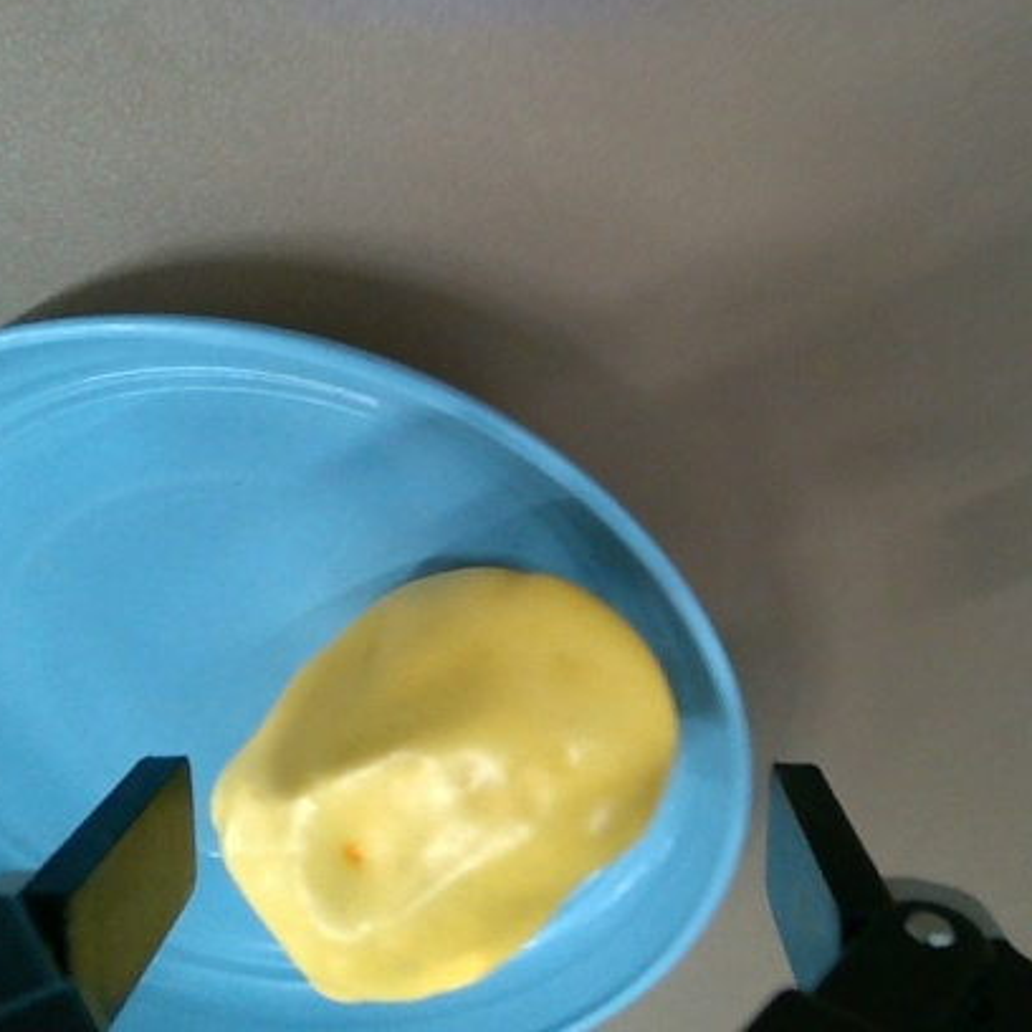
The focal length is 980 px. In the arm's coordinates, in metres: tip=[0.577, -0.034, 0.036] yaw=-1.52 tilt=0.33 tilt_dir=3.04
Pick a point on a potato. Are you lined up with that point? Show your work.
Potato: pixel (446, 780)
Spot straight below the gripper: (490, 785)
Offset right in the picture: about -0.007 m
Offset up in the picture: about 0.005 m
Picture right, in the arm's axes = (cos(yaw), sin(yaw)) = (cos(-1.52), sin(-1.52)) = (0.051, -0.999)
Picture up, in the arm's axes = (-sin(yaw), cos(yaw)) = (0.999, 0.051)
Move = offset right * picture right + offset up * picture up = -0.007 * (0.051, -0.999) + 0.005 * (0.999, 0.051) = (0.005, 0.007) m
Goal = tip + move = (0.577, -0.034) + (0.005, 0.007) = (0.582, -0.027) m
Length of the move = sqrt(0.005^2 + 0.007^2) = 0.009 m
Lined up (within 0.02 m)? 0.009 < 0.02, so yes
